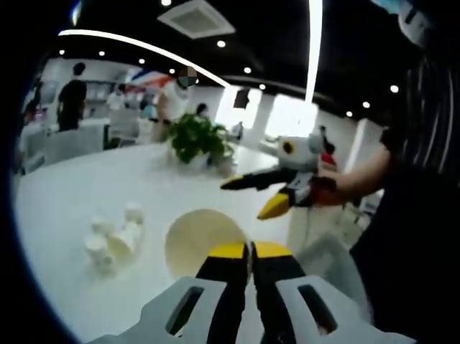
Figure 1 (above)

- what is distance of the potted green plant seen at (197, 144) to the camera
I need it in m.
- Relative to the camera, the potted green plant seen at (197, 144) sits at a depth of 0.729 m.
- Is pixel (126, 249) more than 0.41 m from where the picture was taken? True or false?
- False.
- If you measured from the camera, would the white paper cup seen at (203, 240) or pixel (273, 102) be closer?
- Of the white paper cup seen at (203, 240) and pixel (273, 102), the lower depth value goes to the white paper cup seen at (203, 240).
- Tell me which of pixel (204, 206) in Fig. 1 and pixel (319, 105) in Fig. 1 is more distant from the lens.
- Seen from the camera, of pixel (204, 206) in Fig. 1 and pixel (319, 105) in Fig. 1 the further one is pixel (319, 105) in Fig. 1.
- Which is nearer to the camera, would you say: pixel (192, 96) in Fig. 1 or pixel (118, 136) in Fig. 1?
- Of pixel (192, 96) in Fig. 1 and pixel (118, 136) in Fig. 1, the camera is closer to pixel (118, 136) in Fig. 1.
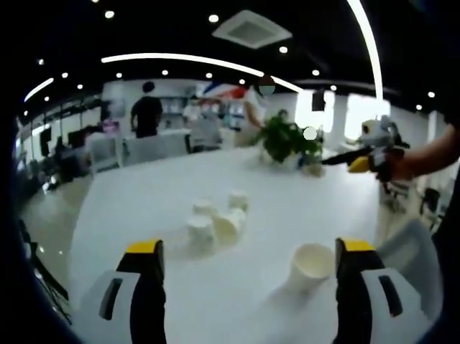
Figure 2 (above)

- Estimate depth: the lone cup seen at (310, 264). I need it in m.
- Seen from the camera, the lone cup seen at (310, 264) lies at a depth of 0.202 m.
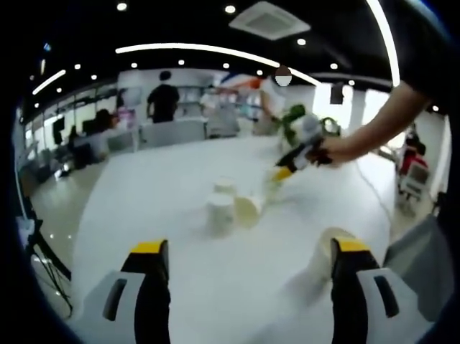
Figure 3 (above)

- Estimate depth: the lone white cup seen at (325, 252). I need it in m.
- The lone white cup seen at (325, 252) lies at roughly 0.171 m from the camera.
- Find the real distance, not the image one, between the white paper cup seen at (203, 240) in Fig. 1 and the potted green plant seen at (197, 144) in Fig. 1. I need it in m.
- The Euclidean distance from the white paper cup seen at (203, 240) in Fig. 1 to the potted green plant seen at (197, 144) in Fig. 1 measures 0.686 m.
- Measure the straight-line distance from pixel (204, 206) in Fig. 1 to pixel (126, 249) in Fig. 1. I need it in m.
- Taking depth into account, pixel (204, 206) in Fig. 1 and pixel (126, 249) in Fig. 1 are 0.339 m apart.
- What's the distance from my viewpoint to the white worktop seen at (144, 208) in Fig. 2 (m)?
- The depth at the white worktop seen at (144, 208) in Fig. 2 is 0.431 m.
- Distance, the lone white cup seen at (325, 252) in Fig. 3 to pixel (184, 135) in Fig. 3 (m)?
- Measured point to point, the lone white cup seen at (325, 252) in Fig. 3 and pixel (184, 135) in Fig. 3 are 1.117 m apart.
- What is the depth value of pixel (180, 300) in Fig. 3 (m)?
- Relative to the camera, pixel (180, 300) in Fig. 3 sits at a depth of 0.164 m.
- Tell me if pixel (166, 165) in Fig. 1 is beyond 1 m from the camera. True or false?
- False.
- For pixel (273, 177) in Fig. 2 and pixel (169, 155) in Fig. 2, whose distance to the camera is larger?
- Given pixel (273, 177) in Fig. 2 and pixel (169, 155) in Fig. 2, the farther one from the lens is pixel (169, 155) in Fig. 2.
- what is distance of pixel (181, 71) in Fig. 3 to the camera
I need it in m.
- Measured from the camera, pixel (181, 71) in Fig. 3 is 3.763 m away.
